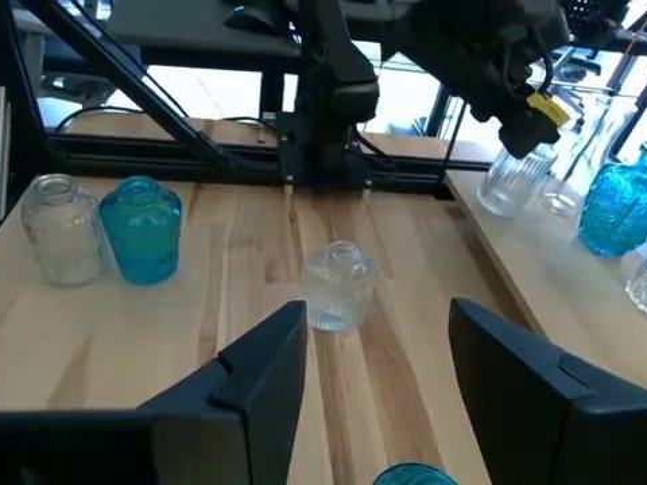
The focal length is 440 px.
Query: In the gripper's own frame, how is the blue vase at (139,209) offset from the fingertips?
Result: left 18.6 centimetres, down 5.0 centimetres, forward 27.0 centimetres
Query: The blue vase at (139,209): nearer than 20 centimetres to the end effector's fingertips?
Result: no
